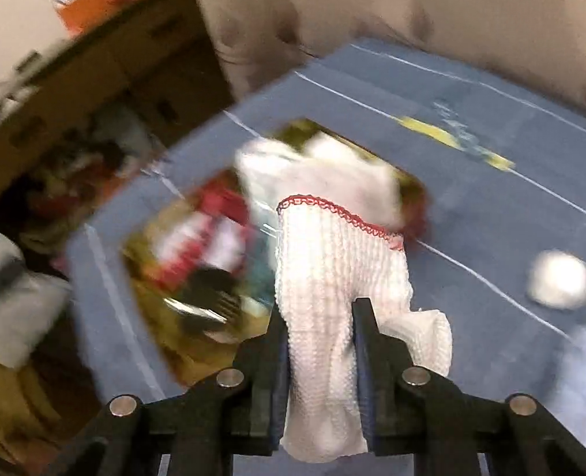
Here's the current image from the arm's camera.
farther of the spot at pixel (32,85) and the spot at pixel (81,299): the spot at pixel (32,85)
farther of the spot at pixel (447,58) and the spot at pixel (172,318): the spot at pixel (447,58)
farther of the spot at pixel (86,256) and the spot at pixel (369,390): the spot at pixel (86,256)
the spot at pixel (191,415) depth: 0.07m
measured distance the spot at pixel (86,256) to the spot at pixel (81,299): 0.07m
